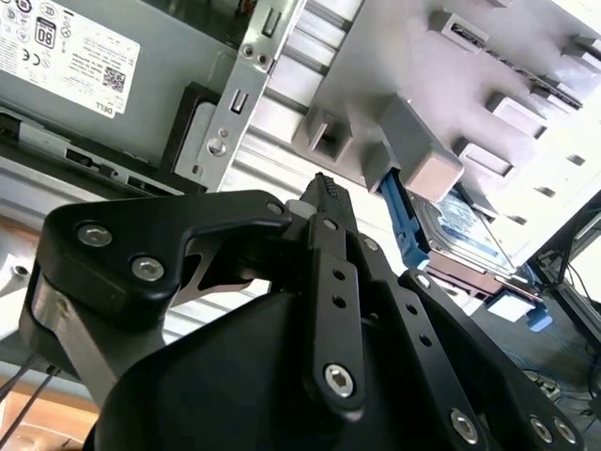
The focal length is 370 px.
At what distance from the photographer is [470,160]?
1.142ft

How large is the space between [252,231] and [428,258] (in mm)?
157

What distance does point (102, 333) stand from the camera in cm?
7.2

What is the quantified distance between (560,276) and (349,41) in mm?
1078

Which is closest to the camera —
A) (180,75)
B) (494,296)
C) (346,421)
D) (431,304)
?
(346,421)

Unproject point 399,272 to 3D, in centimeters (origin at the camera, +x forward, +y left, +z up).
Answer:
(44.4, -11.9, -5.9)

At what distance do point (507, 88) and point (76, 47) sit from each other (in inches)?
12.87

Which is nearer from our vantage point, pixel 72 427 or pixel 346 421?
pixel 346 421

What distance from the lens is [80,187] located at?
20.1 centimetres

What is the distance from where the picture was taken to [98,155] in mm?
197

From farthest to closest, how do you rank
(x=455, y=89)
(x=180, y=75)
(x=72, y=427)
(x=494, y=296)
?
(x=72, y=427) → (x=455, y=89) → (x=494, y=296) → (x=180, y=75)

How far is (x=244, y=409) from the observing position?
61 millimetres

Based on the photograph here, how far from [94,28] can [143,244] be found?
14.7cm

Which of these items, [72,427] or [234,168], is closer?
[234,168]

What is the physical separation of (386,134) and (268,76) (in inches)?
6.74

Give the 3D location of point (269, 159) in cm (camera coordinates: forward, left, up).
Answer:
(37.4, 3.0, 6.3)

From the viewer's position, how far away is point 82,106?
192mm

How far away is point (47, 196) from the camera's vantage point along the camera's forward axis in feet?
1.32

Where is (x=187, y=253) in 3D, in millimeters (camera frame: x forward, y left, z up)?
(93, 28, -8)

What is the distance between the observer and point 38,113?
0.19 m

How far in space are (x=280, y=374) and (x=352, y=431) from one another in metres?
0.02

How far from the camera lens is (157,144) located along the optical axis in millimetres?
202

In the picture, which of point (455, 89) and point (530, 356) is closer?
point (455, 89)
